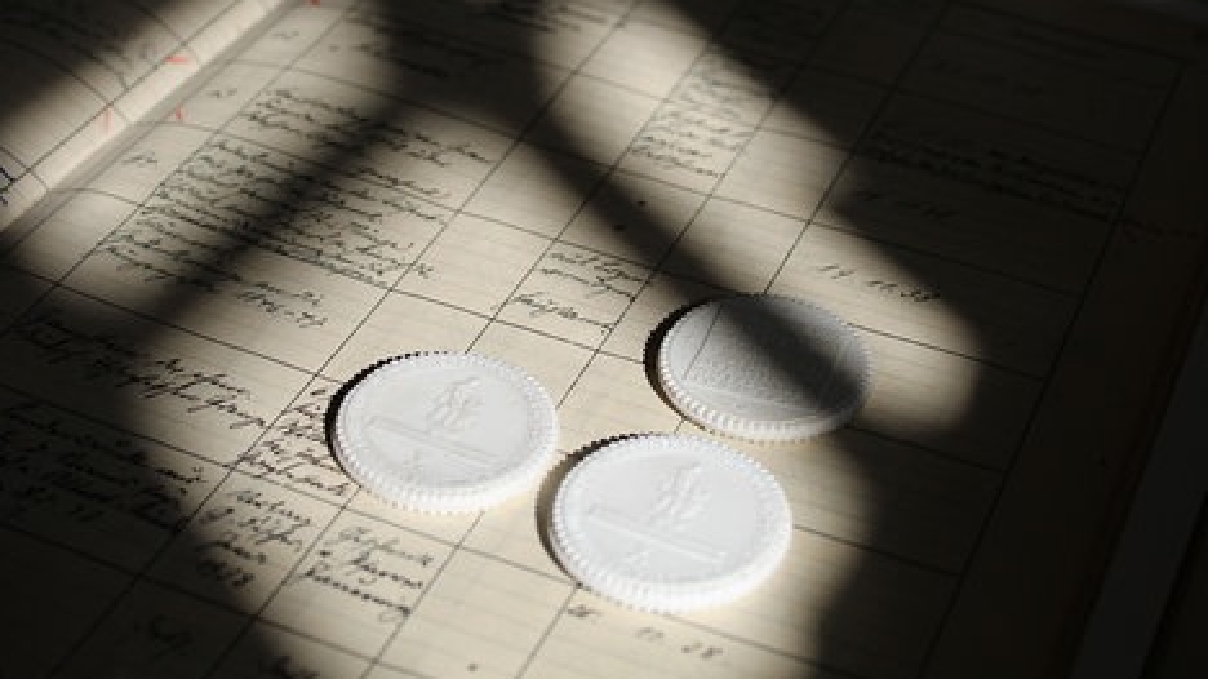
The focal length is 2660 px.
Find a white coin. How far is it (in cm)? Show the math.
Pixel: (669, 522)
Edge pixels: (553, 520), (791, 525)
Size in the image = √((791 - 553)² + (525 - 520)²) = 238 px
True size ≈ 3.9 cm
Distance = focal length × true size / size in the image = 2660 × 3.9 / 238 = 43.6 cm
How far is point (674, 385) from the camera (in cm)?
46.4
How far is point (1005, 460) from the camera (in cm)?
45.6
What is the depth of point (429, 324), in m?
0.484
